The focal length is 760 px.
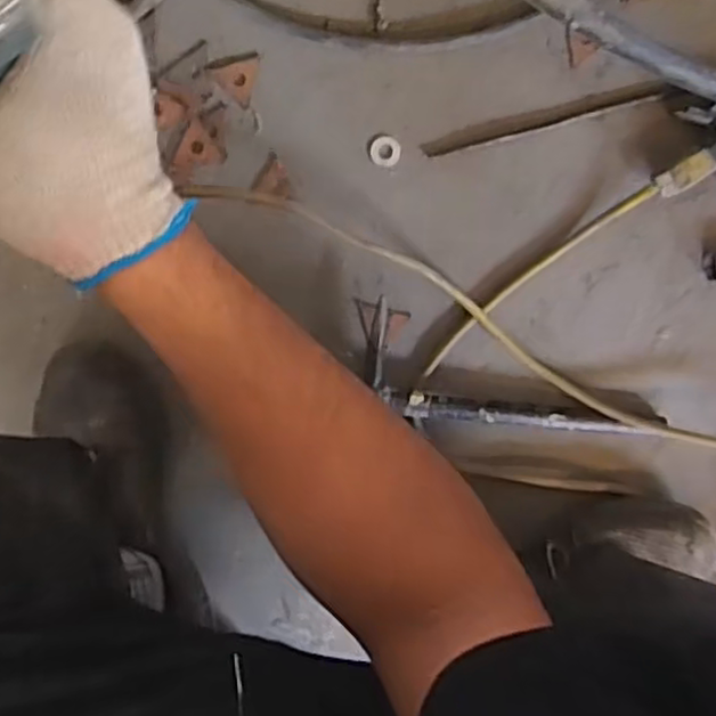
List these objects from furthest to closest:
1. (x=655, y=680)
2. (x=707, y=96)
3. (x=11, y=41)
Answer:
(x=707, y=96), (x=655, y=680), (x=11, y=41)

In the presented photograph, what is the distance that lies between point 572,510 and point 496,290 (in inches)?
7.34

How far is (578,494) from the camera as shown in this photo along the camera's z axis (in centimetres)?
65.7

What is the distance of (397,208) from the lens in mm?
593

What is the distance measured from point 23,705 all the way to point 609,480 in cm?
47.4

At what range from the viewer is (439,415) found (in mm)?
620

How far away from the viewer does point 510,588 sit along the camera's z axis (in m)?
0.328

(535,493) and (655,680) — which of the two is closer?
(655,680)

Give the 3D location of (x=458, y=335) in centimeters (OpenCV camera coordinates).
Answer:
(7.9, -2.3, 61.8)

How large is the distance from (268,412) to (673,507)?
460mm

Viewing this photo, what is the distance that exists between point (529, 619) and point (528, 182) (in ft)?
1.198

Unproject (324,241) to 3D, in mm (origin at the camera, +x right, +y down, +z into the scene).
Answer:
(-27, -94, 583)

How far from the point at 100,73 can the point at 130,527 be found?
0.376m

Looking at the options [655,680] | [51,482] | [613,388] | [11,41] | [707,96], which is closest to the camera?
[11,41]

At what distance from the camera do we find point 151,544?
21.85 inches

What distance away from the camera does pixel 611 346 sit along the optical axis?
24.77 inches

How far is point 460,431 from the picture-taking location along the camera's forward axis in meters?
0.623

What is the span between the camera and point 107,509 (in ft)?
1.734

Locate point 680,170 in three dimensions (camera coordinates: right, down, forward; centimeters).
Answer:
(23.8, -14.3, 56.5)

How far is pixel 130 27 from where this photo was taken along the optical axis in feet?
0.841

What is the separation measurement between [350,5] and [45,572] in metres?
0.438

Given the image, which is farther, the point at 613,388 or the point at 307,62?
the point at 613,388

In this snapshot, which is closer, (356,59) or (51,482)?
(51,482)
